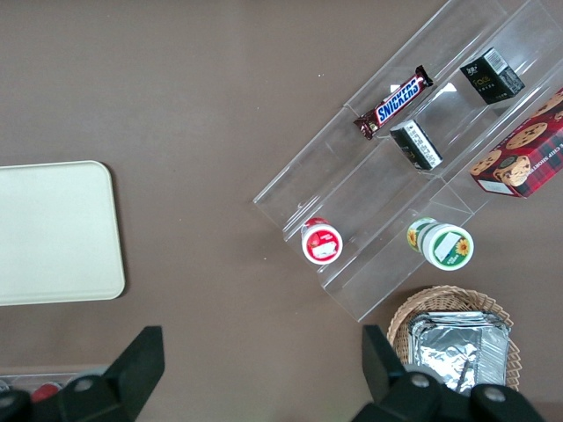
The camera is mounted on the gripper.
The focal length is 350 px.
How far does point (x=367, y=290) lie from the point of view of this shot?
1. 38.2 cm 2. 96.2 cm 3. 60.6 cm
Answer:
3. 60.6 cm
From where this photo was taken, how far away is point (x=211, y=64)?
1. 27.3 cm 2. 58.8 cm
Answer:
2. 58.8 cm
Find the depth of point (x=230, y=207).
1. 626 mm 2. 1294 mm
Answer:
1. 626 mm
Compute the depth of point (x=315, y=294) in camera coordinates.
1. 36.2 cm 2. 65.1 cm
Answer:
2. 65.1 cm
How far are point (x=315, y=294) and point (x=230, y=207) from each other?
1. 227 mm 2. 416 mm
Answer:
1. 227 mm
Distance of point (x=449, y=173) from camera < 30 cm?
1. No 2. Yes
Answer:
1. No
